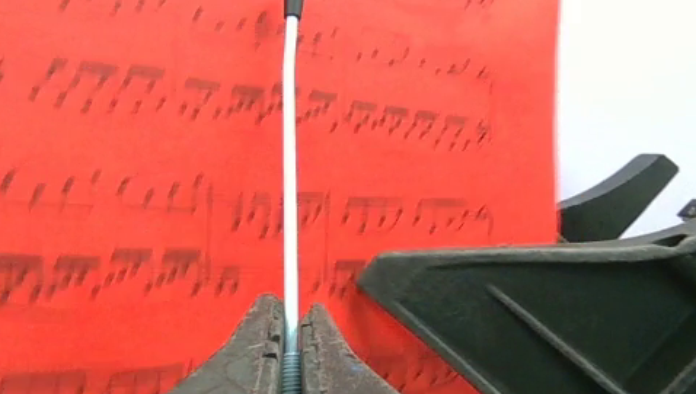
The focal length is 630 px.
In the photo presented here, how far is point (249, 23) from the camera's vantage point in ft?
0.57

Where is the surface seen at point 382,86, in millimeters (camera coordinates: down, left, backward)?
(-34, -10, -197)

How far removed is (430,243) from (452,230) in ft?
0.03

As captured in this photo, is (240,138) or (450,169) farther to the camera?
(450,169)

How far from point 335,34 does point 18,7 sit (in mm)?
86

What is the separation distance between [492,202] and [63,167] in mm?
138

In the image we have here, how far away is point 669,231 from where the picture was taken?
0.580 ft

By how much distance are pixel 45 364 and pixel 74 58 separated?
0.07m

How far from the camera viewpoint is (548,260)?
16.9 centimetres

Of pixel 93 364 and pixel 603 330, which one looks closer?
pixel 93 364

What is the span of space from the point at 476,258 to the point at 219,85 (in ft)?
0.27

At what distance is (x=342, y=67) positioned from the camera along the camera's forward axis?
0.623 feet

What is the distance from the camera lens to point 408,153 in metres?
0.20

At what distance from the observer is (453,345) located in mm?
176

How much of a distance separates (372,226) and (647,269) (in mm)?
75

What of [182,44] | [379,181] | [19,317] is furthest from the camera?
[379,181]

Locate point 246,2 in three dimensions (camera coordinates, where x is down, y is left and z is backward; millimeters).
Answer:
(-53, 28, -174)

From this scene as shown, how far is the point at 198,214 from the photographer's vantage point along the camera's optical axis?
16.2cm

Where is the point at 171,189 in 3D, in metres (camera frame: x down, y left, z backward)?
(-0.002, 0.045, -0.158)

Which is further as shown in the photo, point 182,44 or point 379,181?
point 379,181

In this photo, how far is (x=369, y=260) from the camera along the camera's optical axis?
18.9 cm

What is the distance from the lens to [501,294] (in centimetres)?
17.2

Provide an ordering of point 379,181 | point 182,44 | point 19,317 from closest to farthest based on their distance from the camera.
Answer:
1. point 19,317
2. point 182,44
3. point 379,181
